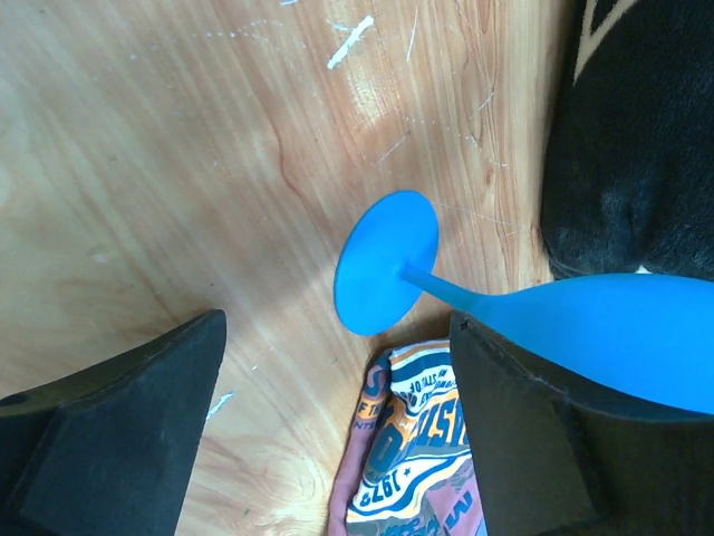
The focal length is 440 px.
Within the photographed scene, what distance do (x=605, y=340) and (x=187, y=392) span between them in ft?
0.39

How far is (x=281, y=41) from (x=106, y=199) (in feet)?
0.23

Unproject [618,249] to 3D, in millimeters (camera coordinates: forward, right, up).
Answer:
(284, 175, 10)

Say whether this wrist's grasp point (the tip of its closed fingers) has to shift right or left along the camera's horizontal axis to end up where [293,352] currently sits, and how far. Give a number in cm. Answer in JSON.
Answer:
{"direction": "left", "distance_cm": 1.9}

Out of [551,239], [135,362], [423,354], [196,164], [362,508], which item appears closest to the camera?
[135,362]

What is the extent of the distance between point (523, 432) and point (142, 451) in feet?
0.26

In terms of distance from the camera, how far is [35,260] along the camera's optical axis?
0.11m

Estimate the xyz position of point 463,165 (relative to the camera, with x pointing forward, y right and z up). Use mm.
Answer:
(233, 59, 53)

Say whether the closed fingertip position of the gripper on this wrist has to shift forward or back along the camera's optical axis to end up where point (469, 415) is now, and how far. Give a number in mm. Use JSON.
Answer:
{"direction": "back", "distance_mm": 24}

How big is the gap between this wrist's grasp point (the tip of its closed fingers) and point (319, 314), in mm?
43

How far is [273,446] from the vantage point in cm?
20.0

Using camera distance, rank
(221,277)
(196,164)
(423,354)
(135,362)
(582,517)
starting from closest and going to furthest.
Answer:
(582,517) → (135,362) → (196,164) → (221,277) → (423,354)

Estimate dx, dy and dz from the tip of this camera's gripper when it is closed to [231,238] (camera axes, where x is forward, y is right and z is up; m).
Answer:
(-0.004, -0.035, 0.028)

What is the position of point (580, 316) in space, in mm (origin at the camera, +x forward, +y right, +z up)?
(134, 71, -16)

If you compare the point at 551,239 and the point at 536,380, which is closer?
the point at 536,380

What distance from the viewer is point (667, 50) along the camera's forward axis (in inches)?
7.64

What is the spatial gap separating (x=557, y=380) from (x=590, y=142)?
21.0cm

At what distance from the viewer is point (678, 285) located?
12.8 centimetres

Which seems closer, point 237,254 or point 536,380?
point 536,380

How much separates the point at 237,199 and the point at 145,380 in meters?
0.07

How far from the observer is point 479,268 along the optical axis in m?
0.29

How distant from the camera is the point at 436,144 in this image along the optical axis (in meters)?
0.21

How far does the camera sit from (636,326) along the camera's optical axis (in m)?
0.12

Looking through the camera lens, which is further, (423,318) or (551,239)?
(551,239)

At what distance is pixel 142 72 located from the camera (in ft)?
0.36

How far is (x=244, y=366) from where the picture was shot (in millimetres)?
170

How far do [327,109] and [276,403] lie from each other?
124 millimetres
